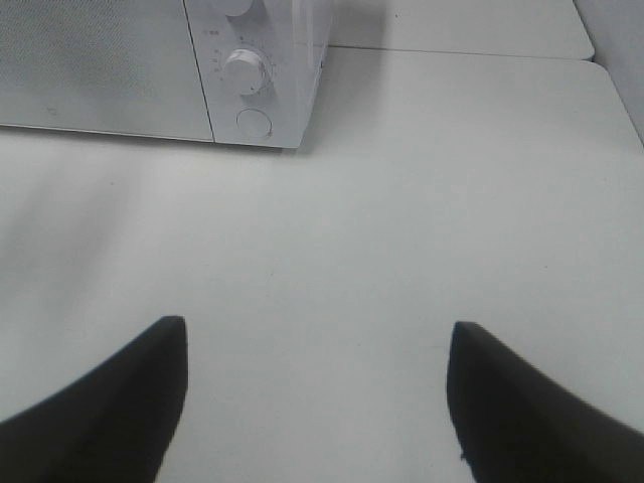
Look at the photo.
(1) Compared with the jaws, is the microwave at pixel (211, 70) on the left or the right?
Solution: I'm going with left.
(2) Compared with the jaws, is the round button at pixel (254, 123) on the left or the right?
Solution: I'm going with left.
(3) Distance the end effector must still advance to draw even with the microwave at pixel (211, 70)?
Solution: Approximately 0.372 m.
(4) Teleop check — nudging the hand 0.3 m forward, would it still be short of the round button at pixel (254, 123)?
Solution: Yep
